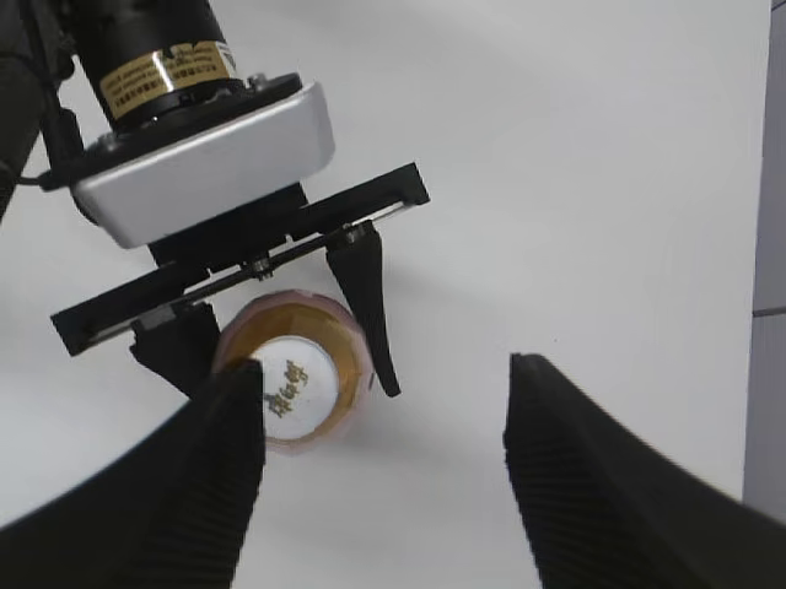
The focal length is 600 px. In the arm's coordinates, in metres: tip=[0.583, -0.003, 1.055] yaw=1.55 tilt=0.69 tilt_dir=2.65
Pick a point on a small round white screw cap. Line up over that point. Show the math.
Small round white screw cap: pixel (295, 390)
Where the gripper would land: (314, 393)
Offset right in the image ~ -0.005 m
Offset up in the image ~ 0.001 m
Image right, in the arm's axes = (cos(yaw), sin(yaw)) = (cos(1.55), sin(1.55)) = (0.021, 1.000)
Image up, in the arm's axes = (-sin(yaw), cos(yaw)) = (-1.000, 0.021)
Move = offset right * image right + offset up * image up = -0.005 * (0.021, 1.000) + 0.001 * (-1.000, 0.021) = (-0.001, -0.005) m
Goal = tip + move = (0.583, -0.003) + (-0.001, -0.005) = (0.582, -0.008) m
Distance to move = sqrt((-0.001)**2 + (-0.005)**2) = 0.005 m
Lined up already (within 0.02 m)? 0.005 < 0.02, so yes
